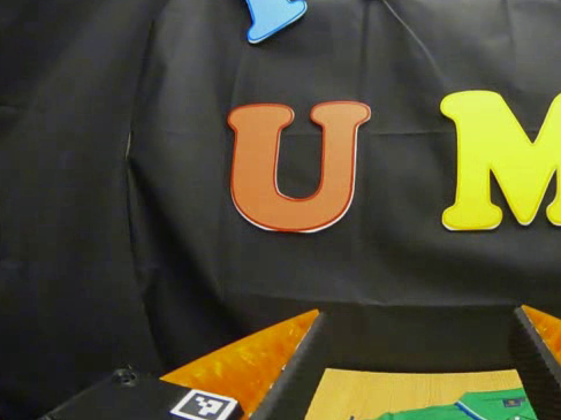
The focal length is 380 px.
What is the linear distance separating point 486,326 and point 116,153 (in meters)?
0.865

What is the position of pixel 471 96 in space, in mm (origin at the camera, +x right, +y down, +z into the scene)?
(350, -247, 593)

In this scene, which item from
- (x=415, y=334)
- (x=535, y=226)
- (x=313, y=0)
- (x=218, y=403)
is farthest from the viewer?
(x=313, y=0)

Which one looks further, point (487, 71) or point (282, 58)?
point (282, 58)

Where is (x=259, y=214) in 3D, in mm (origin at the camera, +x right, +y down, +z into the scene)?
(-43, 11, 752)

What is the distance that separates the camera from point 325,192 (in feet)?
2.319

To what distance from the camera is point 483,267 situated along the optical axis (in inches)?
22.54

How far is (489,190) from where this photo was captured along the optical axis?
1.892 ft

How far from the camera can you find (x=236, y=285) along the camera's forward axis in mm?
766

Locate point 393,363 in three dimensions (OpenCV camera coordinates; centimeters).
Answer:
(19.5, 35.2, 65.7)

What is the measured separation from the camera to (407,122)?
653 millimetres

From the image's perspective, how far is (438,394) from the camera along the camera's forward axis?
529 millimetres

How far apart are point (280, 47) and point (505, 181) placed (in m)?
0.592

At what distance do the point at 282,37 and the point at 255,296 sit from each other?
2.114ft

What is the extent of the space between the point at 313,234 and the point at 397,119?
0.301 metres

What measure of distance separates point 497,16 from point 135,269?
1015 millimetres

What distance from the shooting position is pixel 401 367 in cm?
65.2

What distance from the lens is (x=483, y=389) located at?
0.509m

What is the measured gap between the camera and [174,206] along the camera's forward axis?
0.774m

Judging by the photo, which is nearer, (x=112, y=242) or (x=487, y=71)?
(x=487, y=71)

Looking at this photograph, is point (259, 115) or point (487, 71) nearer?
point (487, 71)

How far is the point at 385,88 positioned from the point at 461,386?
67.1 cm

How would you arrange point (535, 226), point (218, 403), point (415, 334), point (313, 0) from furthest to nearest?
point (313, 0)
point (415, 334)
point (535, 226)
point (218, 403)
